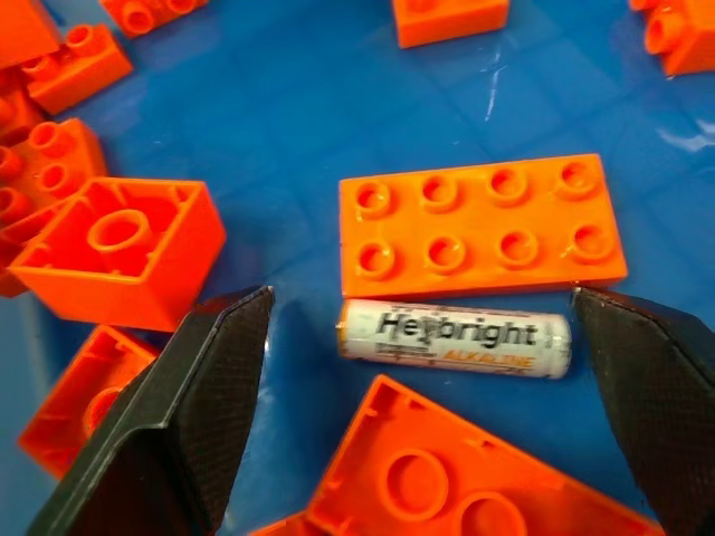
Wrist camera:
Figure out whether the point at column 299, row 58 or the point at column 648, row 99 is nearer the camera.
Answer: The point at column 648, row 99.
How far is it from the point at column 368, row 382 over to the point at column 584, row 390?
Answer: 4.8 cm.
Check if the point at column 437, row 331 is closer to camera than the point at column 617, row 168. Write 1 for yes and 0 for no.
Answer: 1
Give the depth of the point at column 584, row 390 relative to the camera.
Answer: 9.6 cm.
